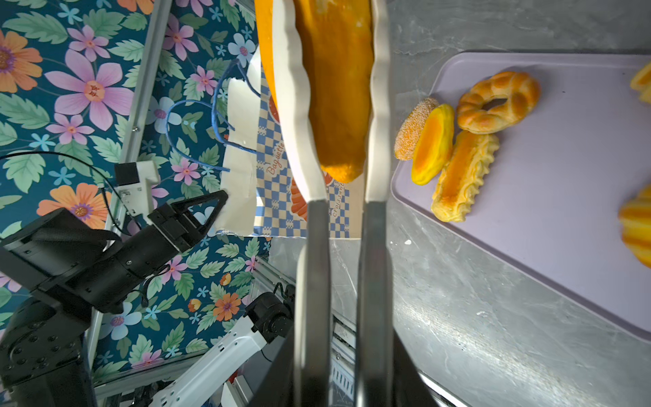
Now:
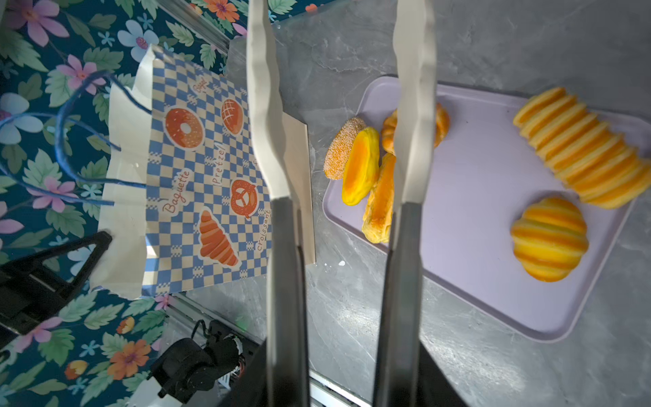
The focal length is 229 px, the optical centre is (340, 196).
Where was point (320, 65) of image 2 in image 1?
[393, 51]
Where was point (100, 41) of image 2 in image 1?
[217, 53]
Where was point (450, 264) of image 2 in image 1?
[533, 248]
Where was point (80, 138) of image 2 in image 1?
[202, 130]
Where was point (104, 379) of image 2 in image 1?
[210, 318]
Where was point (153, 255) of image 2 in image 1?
[260, 204]
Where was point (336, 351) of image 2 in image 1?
[399, 326]
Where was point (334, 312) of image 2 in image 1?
[398, 288]
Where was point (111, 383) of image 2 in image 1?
[215, 322]
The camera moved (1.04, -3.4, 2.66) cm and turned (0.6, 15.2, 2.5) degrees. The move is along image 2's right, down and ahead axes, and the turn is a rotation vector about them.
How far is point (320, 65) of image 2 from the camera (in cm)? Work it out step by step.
Same point in image 1: (393, 51)
Lens distortion: small, but non-square pixels can throw off triangulation
Estimated depth ≈ 51.3 cm
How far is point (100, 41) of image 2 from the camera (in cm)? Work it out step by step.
Same point in image 1: (217, 53)
Lens distortion: small, but non-square pixels can throw off triangulation
Estimated depth ≈ 51.9 cm
